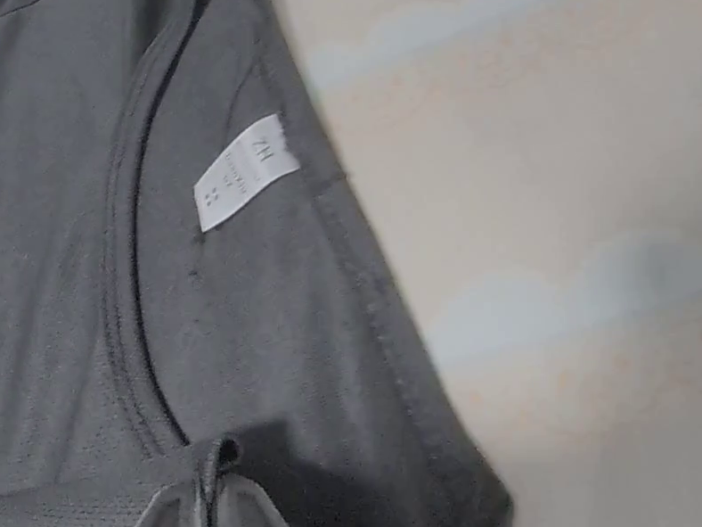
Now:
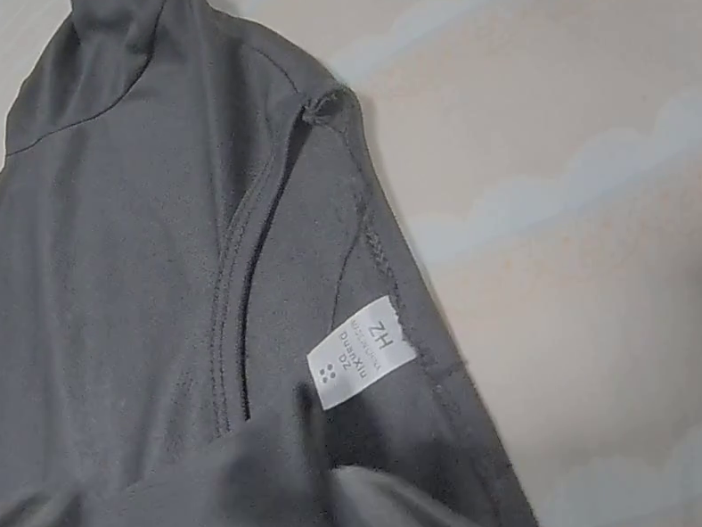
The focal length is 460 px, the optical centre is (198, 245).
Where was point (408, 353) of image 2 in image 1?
[289, 164]
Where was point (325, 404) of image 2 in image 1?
[206, 227]
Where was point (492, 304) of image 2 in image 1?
[380, 118]
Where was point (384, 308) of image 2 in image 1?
[269, 124]
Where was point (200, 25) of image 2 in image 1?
out of view
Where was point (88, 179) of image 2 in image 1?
[18, 56]
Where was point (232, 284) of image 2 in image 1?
[132, 126]
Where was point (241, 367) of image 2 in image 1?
[133, 203]
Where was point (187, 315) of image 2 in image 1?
[89, 161]
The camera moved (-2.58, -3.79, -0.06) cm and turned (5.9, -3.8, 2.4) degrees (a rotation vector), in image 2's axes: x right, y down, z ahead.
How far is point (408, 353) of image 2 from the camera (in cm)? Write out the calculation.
Match in image 1: (289, 164)
Lens distortion: too large to triangulate
Estimated depth ≈ 11.5 cm
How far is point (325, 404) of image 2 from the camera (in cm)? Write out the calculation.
Match in image 1: (206, 227)
Lens distortion: too large to triangulate
Estimated depth ≈ 12.7 cm
